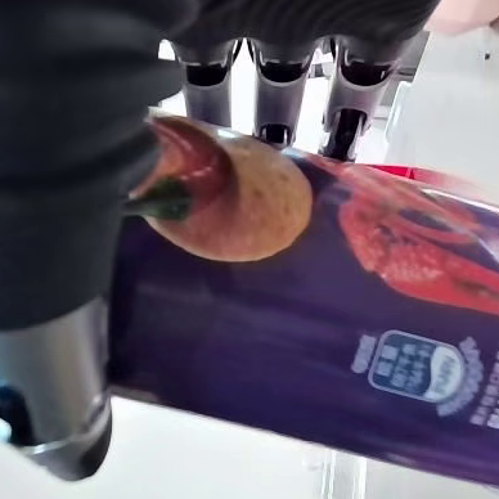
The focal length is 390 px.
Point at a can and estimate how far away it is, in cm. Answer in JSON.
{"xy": [431, 329], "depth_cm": 9.2}
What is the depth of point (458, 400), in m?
0.091
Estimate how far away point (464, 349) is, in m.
0.092
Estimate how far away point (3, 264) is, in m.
0.061
